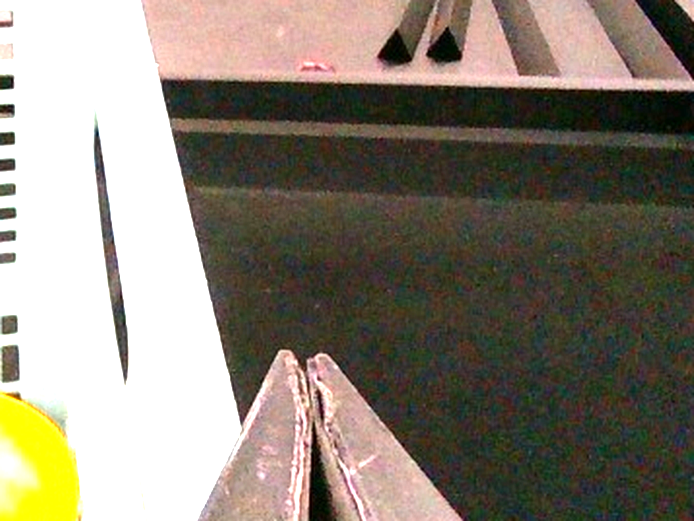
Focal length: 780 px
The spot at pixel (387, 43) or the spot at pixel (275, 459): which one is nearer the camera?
spot at pixel (275, 459)
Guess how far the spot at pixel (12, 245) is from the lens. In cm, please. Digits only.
37.4
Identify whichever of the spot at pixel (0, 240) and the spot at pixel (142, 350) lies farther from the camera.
spot at pixel (0, 240)
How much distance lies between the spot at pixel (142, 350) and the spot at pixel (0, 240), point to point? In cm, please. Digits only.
24.5
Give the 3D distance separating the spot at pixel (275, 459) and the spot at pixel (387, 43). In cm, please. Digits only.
105.0
